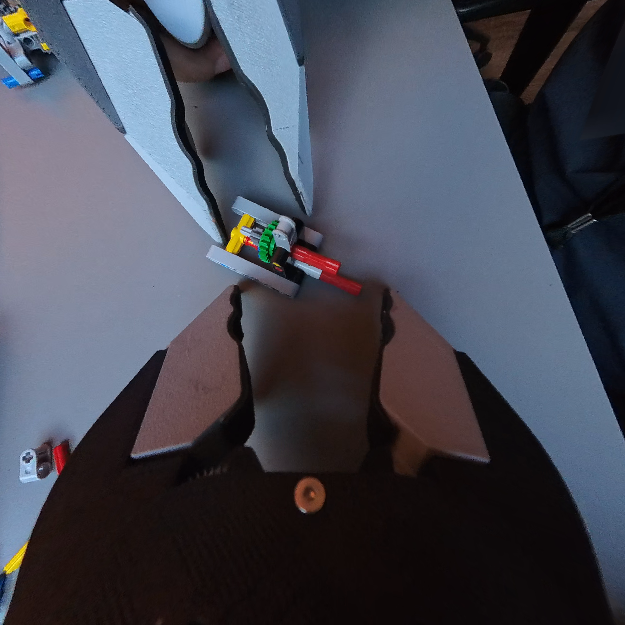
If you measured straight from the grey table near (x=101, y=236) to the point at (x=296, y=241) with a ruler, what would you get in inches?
4.7 inches
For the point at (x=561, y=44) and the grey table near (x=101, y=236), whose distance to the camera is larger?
the point at (x=561, y=44)
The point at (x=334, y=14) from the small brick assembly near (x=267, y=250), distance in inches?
8.2 inches
